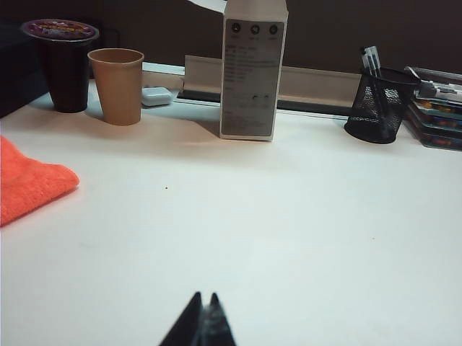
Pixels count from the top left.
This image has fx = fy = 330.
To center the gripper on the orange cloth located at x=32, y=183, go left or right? left
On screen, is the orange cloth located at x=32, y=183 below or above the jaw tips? above
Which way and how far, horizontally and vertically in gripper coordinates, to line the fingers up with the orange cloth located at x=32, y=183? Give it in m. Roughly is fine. 0.19 m left, 0.08 m down
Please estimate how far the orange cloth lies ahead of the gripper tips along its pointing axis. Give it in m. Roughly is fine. 0.21 m
